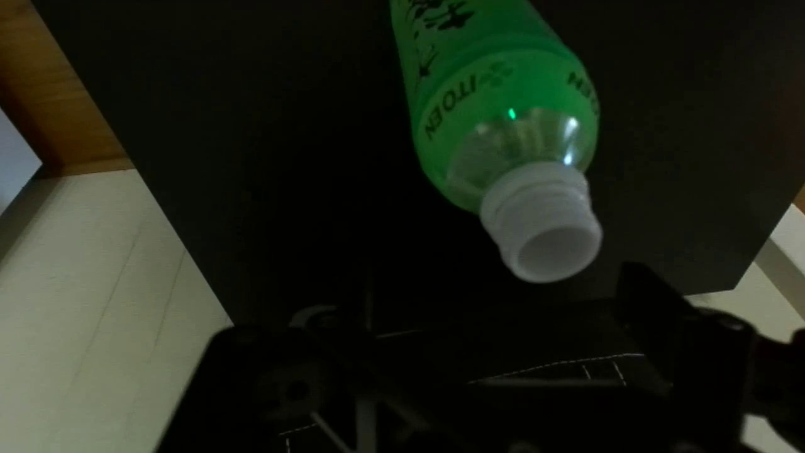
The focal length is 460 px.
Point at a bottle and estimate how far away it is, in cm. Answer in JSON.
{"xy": [499, 87], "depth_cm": 15.3}
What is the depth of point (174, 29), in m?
0.267
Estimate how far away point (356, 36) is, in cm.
27.6
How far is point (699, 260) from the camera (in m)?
0.464
